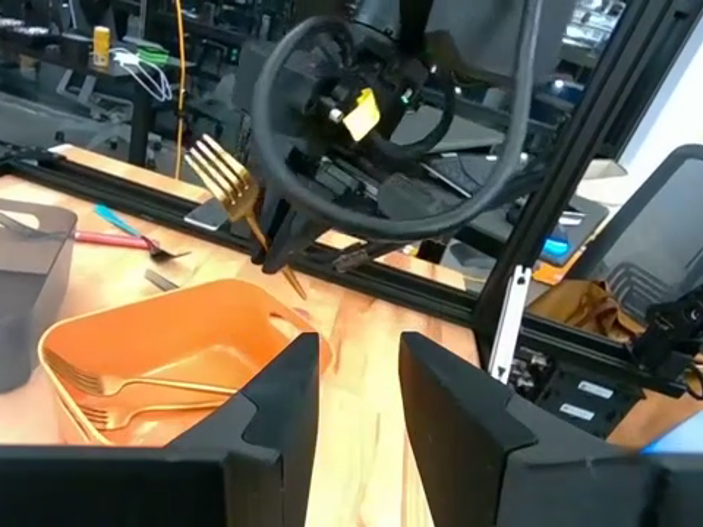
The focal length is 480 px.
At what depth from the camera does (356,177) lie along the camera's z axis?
0.885 ft

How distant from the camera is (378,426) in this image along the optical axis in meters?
0.454

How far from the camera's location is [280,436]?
0.060m

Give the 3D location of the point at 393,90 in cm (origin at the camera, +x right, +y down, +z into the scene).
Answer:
(2.3, -9.8, 27.2)

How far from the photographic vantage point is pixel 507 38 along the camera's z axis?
0.689 ft

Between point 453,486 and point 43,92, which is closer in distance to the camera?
point 453,486

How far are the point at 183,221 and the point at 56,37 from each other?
1.737 metres

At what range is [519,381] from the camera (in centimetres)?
69.7

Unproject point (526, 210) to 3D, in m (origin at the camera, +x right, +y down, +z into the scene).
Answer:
(0.211, -0.065, 0.596)

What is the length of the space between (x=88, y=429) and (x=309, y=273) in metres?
0.420

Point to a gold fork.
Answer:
(224, 176)

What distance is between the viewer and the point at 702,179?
115.2cm

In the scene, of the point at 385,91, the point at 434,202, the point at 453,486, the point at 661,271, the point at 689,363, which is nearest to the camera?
the point at 453,486

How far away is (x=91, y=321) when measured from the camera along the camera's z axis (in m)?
0.350

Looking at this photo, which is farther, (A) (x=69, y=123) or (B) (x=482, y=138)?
(A) (x=69, y=123)

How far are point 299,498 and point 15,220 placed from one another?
0.520m

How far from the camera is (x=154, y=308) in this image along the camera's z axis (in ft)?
1.293

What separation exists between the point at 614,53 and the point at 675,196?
831 millimetres
